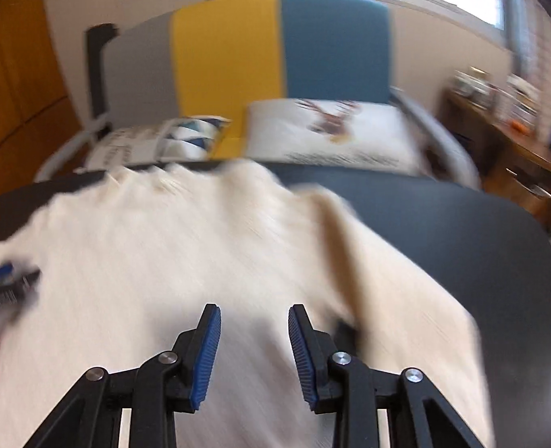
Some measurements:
how far is it the sweater at [178, 253] to the spot at pixel [304, 444]
Answer in cm.
20.2 cm

What distance separates the sweater at [178, 253] from the camera in cm?
23.3 cm

Give me the range from the camera to the spot at pixel [332, 329]. Answer in cm.
17.5 cm

Which sits in front relative to the camera, the spot at pixel [304, 444] or the spot at pixel [324, 93]?
the spot at pixel [304, 444]

Is it the spot at pixel [188, 271] or the spot at pixel [337, 61] that's farther from the camera?
the spot at pixel [337, 61]

